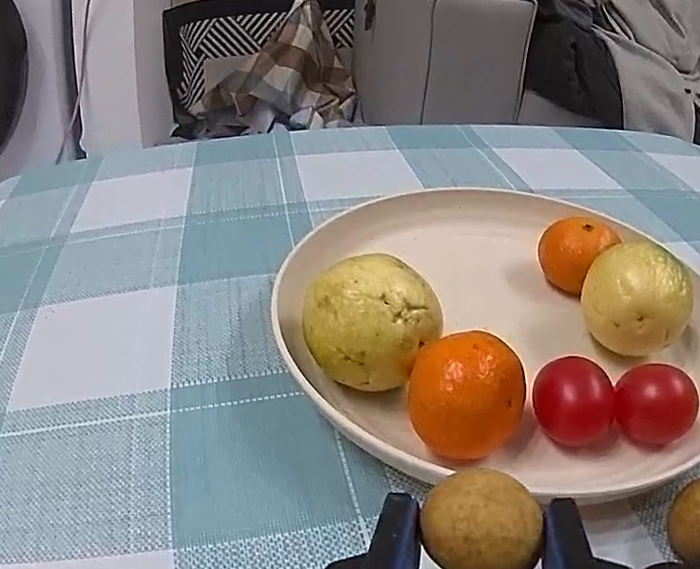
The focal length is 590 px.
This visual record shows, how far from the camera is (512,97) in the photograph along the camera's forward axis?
97.4 cm

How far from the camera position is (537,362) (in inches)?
8.98

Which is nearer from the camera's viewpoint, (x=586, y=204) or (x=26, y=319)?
(x=26, y=319)

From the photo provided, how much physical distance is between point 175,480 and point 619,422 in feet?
0.51

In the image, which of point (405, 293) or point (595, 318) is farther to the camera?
point (595, 318)

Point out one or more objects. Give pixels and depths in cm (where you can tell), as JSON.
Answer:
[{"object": "worktop", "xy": [19, 356], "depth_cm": 23.9}, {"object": "smaller orange", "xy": [577, 253]}, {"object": "cream plate", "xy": [495, 222], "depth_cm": 30.5}, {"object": "small tan round fruit", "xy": [482, 529], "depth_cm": 10.1}]

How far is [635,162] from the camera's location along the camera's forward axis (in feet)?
1.45

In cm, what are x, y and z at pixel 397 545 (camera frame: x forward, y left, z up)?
(9.8, -0.7, -4.7)

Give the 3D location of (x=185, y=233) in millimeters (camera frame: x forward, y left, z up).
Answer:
(323, 94, 30)

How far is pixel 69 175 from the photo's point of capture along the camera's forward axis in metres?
0.40

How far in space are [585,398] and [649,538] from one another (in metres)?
0.05

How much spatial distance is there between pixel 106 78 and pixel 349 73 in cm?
72.3

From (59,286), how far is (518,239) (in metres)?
0.24

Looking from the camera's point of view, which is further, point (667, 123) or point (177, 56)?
point (177, 56)

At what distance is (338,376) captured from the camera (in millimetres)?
198

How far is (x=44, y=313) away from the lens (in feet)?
0.87

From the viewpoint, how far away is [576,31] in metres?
0.93

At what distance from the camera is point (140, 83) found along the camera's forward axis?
1.11m
